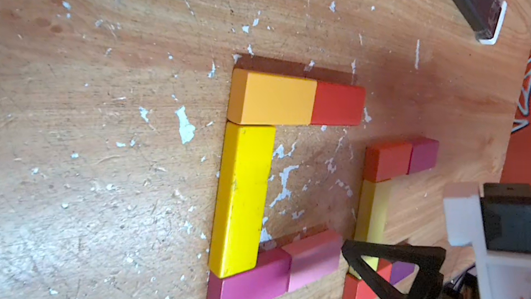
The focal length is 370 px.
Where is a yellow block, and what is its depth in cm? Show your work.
Location: (247, 142)
Endpoints: (231, 275), (251, 126)
Size in pixels = sqrt((251 - 231)^2 + (275 - 126)^2) = 150 px
True size: about 9.0 cm
Depth = focal length * true size / size in pixels = 370 * 9.0 / 150 = 22.2 cm
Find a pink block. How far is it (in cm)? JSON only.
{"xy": [240, 292], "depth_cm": 24.6}
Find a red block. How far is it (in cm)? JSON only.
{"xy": [340, 100], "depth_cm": 27.2}
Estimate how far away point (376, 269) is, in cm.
37.2
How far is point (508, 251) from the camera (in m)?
0.219
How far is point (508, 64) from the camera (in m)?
0.547
